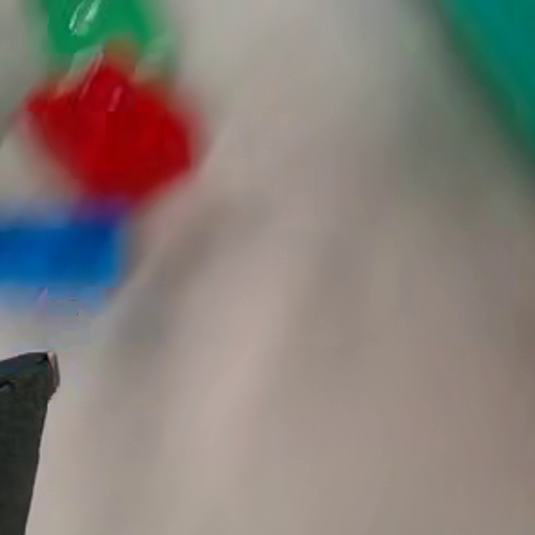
Give your best guess for how wide the red block @ 112,128 is. I need it in cm. Just the number. -> 3.1
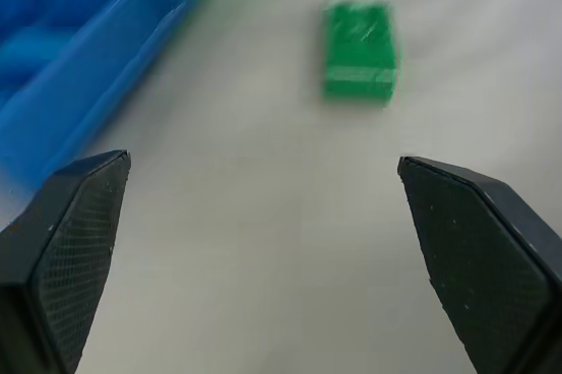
Give your best guess for how wide the green block @ 362,56 is. I need it in cm. Just the number. -> 3.1
